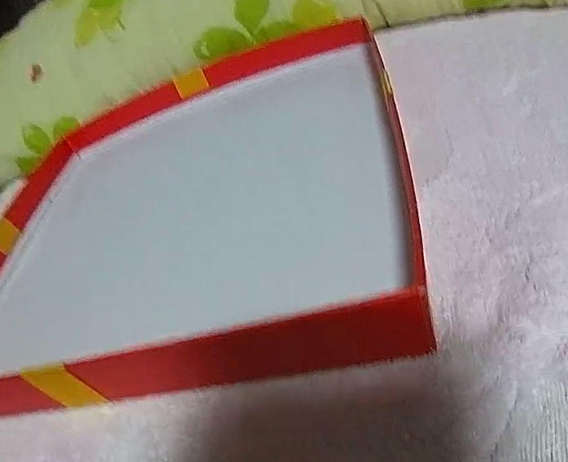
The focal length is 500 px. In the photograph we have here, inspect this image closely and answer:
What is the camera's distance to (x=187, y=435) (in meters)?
0.157

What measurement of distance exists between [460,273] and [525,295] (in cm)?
2.6

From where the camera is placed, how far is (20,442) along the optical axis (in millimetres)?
187

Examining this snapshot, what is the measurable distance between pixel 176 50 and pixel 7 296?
0.242 m

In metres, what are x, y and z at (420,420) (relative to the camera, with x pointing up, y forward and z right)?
(-0.053, 0.133, 0.040)

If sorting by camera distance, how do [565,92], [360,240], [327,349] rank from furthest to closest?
[565,92] > [360,240] > [327,349]

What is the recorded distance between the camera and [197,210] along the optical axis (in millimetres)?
257

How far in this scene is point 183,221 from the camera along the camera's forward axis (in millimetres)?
254

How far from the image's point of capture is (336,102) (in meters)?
0.294

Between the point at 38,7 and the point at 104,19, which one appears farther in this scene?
the point at 38,7

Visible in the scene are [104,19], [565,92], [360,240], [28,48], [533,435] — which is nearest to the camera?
[533,435]

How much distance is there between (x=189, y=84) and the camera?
1.232ft

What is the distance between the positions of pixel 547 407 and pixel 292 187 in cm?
15.4

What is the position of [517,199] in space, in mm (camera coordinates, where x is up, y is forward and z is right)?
(18, 193, 96)

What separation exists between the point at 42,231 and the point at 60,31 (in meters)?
0.246

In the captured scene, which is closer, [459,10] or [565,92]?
[565,92]

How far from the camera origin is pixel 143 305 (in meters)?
0.216

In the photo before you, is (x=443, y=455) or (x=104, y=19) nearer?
(x=443, y=455)

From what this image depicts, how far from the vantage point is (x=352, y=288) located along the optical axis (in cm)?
17.9

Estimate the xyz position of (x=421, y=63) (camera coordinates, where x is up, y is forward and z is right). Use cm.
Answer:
(11.8, 31.9, 9.0)

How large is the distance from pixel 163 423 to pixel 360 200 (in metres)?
0.122

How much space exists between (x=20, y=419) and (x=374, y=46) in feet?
0.933

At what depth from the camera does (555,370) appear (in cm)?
13.0
